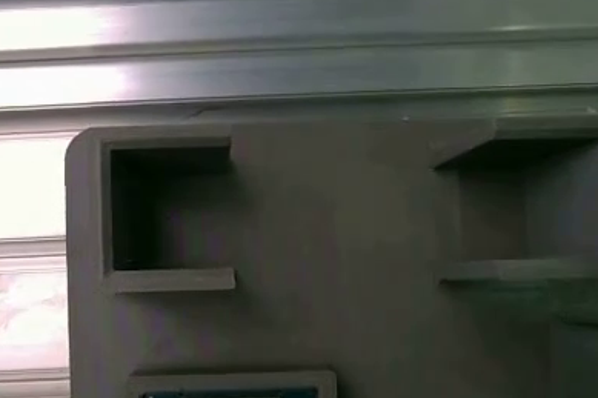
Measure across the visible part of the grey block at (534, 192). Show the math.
Physical size ≈ 3.7 cm
Edge pixels: (532, 121), (538, 280)
Size in pixels = √((538 - 532)² + (280 - 121)²) = 159 px
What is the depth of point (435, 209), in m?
0.18
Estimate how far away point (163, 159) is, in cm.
15.4
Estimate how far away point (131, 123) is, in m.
0.19
